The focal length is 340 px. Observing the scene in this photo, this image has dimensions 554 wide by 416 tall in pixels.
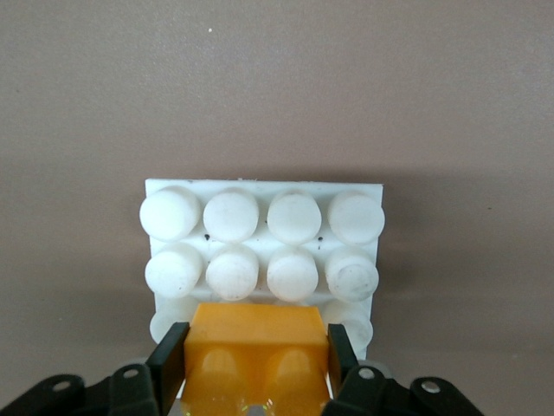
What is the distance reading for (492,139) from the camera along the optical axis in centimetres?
17.9

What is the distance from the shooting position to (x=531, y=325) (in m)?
0.207

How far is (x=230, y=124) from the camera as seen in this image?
0.581 feet

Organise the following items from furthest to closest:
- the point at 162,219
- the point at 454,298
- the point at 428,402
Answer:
1. the point at 454,298
2. the point at 162,219
3. the point at 428,402

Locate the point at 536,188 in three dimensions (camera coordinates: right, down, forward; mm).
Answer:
(143, -13, 185)

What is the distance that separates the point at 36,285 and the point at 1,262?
0.078ft

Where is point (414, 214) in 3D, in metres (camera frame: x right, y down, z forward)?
(0.076, 0.002, 0.189)

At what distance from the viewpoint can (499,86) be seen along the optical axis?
0.565ft

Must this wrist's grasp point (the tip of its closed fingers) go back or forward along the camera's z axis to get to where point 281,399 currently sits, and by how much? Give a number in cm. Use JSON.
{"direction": "back", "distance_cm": 3.9}

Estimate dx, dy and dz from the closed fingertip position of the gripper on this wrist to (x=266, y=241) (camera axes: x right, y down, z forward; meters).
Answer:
(0.003, -0.047, 0.014)

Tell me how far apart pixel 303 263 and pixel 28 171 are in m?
0.159

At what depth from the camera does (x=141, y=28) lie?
0.544 feet

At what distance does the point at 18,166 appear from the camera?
18.3cm

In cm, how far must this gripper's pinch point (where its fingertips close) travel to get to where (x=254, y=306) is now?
1.6

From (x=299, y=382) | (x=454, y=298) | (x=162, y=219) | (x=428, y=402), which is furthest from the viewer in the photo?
(x=454, y=298)

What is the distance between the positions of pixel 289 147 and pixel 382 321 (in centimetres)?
11.9

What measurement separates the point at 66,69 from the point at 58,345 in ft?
0.542

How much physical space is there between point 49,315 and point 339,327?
0.178m

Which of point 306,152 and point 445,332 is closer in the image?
point 306,152

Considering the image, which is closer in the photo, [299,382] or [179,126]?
[299,382]

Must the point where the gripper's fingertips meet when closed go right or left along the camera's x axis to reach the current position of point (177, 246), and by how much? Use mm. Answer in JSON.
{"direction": "left", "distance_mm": 43}

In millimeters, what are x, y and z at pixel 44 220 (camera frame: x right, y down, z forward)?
(-135, 5, 190)

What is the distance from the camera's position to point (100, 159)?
0.182m

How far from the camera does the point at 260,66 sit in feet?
0.558

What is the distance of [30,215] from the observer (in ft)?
0.622

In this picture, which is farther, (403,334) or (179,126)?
(403,334)

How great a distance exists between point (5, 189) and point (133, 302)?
0.095m
